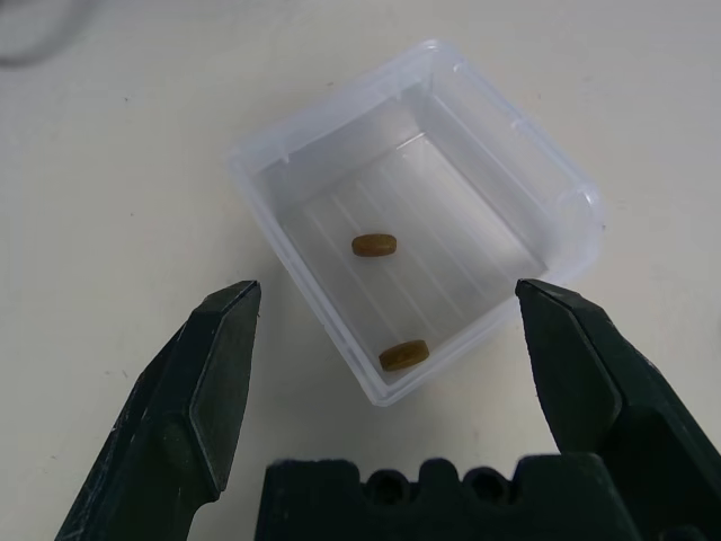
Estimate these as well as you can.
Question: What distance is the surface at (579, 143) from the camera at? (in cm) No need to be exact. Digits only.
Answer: 18

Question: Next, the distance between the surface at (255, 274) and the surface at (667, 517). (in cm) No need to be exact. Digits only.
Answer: 14

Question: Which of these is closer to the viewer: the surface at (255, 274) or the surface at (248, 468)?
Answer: surface at (248, 468)

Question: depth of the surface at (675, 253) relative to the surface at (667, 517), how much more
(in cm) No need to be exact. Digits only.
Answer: 9

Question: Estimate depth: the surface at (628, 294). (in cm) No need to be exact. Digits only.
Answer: 15

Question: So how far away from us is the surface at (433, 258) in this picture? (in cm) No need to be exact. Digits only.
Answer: 17

